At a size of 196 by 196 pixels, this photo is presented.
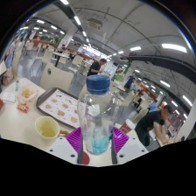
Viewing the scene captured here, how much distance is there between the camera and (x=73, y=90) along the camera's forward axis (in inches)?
94.00

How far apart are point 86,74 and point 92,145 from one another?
281.6cm

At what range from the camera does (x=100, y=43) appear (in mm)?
5746

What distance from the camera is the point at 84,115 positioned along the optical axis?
0.284ft

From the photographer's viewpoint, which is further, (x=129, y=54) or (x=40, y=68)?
(x=129, y=54)

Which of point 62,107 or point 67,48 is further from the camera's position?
point 67,48

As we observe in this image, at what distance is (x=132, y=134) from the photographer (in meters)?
0.581

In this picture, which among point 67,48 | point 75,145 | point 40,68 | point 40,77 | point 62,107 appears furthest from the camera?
point 67,48

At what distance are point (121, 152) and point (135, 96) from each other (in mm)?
4795

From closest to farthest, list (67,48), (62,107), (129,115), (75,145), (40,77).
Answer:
(75,145) → (62,107) → (40,77) → (129,115) → (67,48)

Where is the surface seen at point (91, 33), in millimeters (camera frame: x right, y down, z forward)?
(-554, -5046, 4390)

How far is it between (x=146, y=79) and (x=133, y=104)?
4.525 metres

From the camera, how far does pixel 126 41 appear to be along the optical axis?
365.8cm

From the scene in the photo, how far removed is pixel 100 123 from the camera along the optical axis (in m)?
0.087

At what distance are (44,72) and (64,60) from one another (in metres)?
2.585

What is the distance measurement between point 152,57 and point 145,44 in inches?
31.05

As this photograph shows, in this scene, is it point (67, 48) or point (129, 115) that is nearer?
point (129, 115)

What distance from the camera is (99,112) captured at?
8.3cm

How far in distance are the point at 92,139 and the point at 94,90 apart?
0.074 metres

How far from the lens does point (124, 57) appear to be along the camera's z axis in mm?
6139

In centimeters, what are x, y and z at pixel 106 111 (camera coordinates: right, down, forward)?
(0.9, 1.6, 8.4)

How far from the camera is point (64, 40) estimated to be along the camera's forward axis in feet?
14.691

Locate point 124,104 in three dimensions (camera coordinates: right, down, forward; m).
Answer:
(0.683, 0.182, 1.908)
